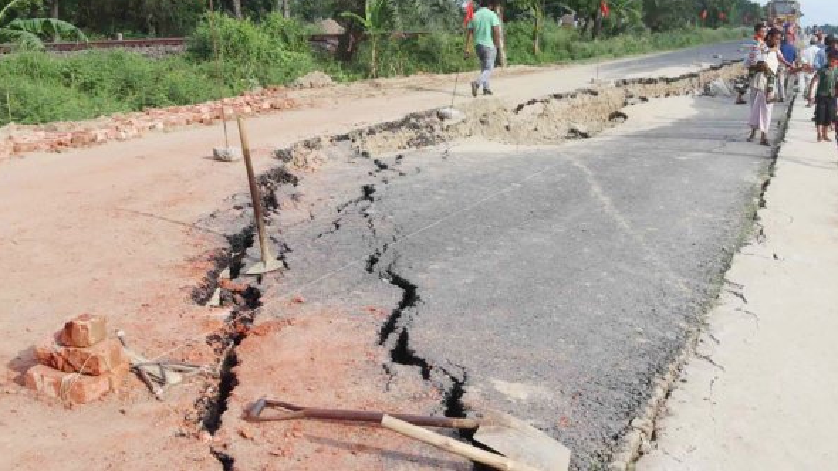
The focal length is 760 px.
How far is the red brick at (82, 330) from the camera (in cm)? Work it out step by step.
Edges: (59, 331), (108, 331)
Physical span ≈ 21.1 cm
Span in the image = 108 − 59 = 49 px
Distance = focal length × physical span / span in the image = 760 × 21.1 / 49 = 327.3 cm
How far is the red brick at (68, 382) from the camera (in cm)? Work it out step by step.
Edges: (21, 376), (112, 391)
Physical span ≈ 39.6 cm
Span in the image = √((112 − 21)² + (391 − 376)²) = 92 px
Distance = focal length × physical span / span in the image = 760 × 39.6 / 92 = 327.1 cm
